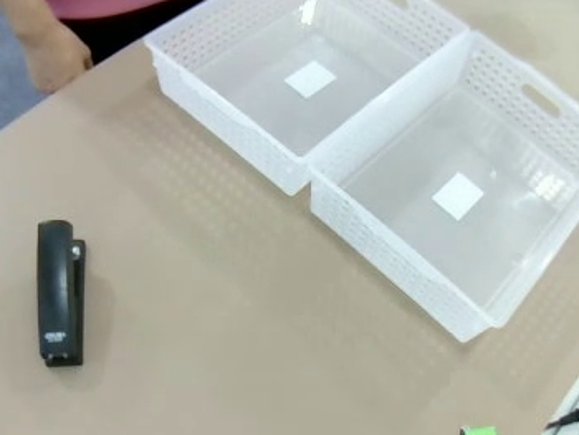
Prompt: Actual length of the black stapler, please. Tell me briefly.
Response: I'd put the black stapler at 11.9 cm.

